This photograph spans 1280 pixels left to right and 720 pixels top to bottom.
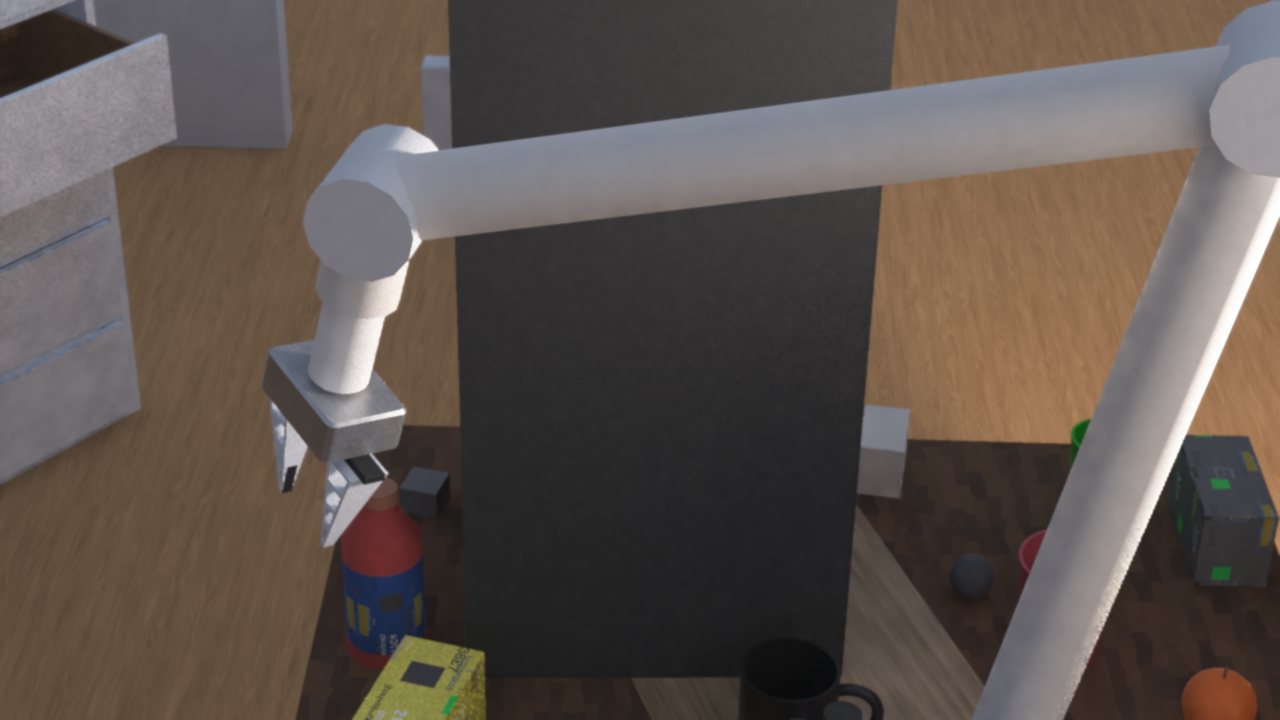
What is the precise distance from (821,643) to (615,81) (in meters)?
0.545

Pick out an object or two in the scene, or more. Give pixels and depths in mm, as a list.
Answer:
- bottle (382, 578): 1897 mm
- block (425, 492): 2118 mm

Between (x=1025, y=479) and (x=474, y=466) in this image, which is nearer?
(x=474, y=466)

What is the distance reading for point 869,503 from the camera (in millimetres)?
2163

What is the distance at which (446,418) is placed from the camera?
339.0 centimetres

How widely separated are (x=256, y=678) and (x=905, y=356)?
1.184 metres

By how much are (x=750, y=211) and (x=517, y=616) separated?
0.420 meters

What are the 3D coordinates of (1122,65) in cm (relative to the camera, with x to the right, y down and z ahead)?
(26.5, -16.1, 126.6)

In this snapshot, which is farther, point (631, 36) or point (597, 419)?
point (597, 419)

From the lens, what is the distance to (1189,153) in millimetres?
4158

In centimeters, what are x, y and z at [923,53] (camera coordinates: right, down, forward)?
(55.3, -59.8, 450.2)

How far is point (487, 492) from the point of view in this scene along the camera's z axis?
1.839 meters

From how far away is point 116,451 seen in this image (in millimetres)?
3303

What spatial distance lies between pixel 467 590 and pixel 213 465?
1.464m

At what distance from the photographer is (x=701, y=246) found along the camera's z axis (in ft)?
5.653

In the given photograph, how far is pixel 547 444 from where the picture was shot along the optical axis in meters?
1.815

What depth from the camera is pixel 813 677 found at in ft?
6.159
